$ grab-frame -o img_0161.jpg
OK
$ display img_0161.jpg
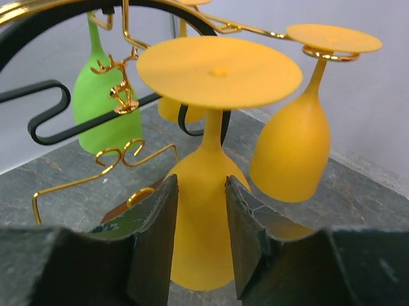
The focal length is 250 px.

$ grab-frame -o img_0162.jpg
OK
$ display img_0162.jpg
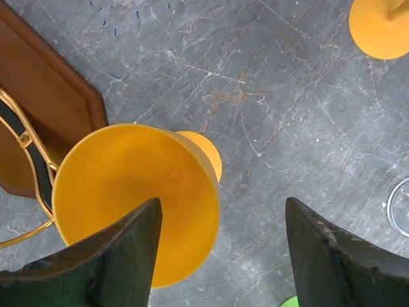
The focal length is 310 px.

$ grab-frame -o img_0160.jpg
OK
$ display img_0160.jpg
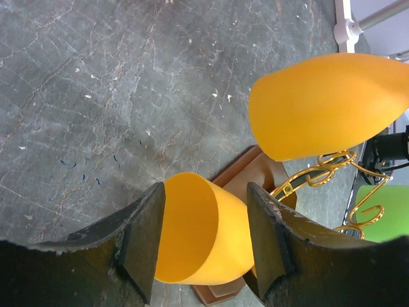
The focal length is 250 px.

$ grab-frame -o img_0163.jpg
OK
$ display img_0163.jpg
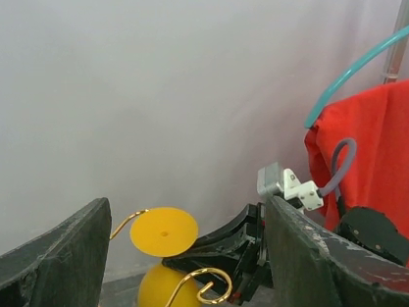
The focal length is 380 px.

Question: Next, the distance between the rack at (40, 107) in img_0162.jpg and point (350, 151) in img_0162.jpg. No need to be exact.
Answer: roughly 308 millimetres

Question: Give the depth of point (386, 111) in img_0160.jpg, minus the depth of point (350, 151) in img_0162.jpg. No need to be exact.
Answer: -126 millimetres

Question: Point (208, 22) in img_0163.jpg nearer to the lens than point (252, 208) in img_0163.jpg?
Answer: nope

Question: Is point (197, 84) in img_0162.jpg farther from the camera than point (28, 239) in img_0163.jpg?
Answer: nope

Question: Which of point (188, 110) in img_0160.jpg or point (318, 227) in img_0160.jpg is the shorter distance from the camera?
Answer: point (318, 227) in img_0160.jpg

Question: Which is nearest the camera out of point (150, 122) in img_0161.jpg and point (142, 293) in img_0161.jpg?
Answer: point (142, 293) in img_0161.jpg

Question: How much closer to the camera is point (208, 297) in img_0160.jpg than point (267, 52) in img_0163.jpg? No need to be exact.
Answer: 269 millimetres

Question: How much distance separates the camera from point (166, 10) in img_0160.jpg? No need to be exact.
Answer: roughly 304 millimetres

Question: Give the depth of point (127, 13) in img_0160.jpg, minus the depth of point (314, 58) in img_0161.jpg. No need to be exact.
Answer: -130 millimetres

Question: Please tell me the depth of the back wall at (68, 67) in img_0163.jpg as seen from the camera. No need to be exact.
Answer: roughly 481 millimetres

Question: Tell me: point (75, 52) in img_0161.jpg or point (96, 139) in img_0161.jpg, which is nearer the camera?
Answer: point (96, 139) in img_0161.jpg

